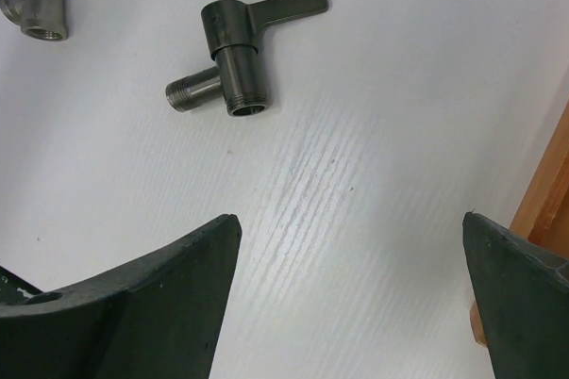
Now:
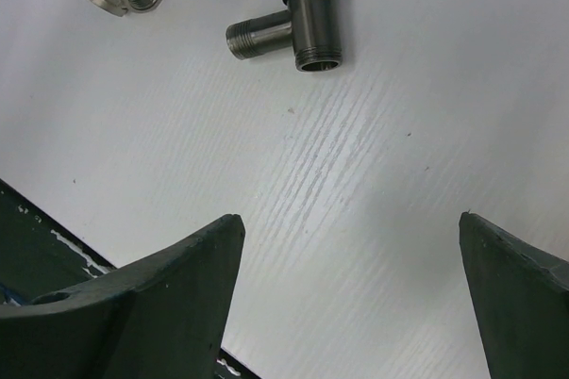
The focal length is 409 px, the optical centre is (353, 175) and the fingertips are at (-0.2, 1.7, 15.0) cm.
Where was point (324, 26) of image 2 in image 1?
[248, 77]
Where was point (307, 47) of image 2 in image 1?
[235, 95]
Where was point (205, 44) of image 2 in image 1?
[148, 103]
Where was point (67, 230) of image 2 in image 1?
[33, 286]
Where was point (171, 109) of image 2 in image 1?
[123, 162]
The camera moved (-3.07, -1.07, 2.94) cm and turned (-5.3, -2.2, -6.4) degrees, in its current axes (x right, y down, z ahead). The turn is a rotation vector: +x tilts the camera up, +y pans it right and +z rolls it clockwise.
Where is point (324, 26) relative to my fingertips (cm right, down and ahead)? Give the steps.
Match in image 1: (248, 77)
Lens distortion: small
With the camera's turn undone = (248, 77) rotated by (5.3, 2.2, 6.4) degrees = (276, 27)
Shift in x = 276 - 324 = -48 px
Pixels from centre = 276 - 353 = -77 px
Depth = (focal length · move right - pixels from centre · move ahead) / shift = (409 · (-3.07) - (-77) · 2.94) / (-48) = (-1255.63 - (-226.38)) / (-48) = -1029.25 / (-48) = 21.4 cm
Right of the camera = (x - centre x) · depth / focal length = (324 - 353) · 21.4 / 409 = -1.5 cm
Down from the camera = (y - centre y) · depth / focal length = (26 - 175) · 21.4 / 409 = -7.8 cm
Offset = (right, down, depth) - fingertips = (-1.5, -7.8, 21.4) - (-0.2, 1.7, 15.0) = (-1.3, -9.5, 6.4) cm
Would the fingertips close on that exact spot? no
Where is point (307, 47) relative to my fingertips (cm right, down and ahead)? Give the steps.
Match in image 1: (235, 95)
Lens distortion: small
With the camera's turn undone = (235, 95) rotated by (5.3, 2.2, 6.4) degrees = (261, 44)
Shift in x = 261 - 307 = -46 px
Pixels from centre = 261 - 353 = -92 px
Depth = (focal length · move right - pixels from centre · move ahead) / shift = (409 · (-3.07) - (-92) · 2.94) / (-46) = (-1255.63 - (-270.48)) / (-46) = -985.15 / (-46) = 21.4 cm
Right of the camera = (x - centre x) · depth / focal length = (307 - 353) · 21.4 / 409 = -2.4 cm
Down from the camera = (y - centre y) · depth / focal length = (47 - 175) · 21.4 / 409 = -6.7 cm
Offset = (right, down, depth) - fingertips = (-2.4, -6.7, 21.4) - (-0.2, 1.7, 15.0) = (-2.2, -8.4, 6.4) cm
Would the fingertips close on that exact spot? no
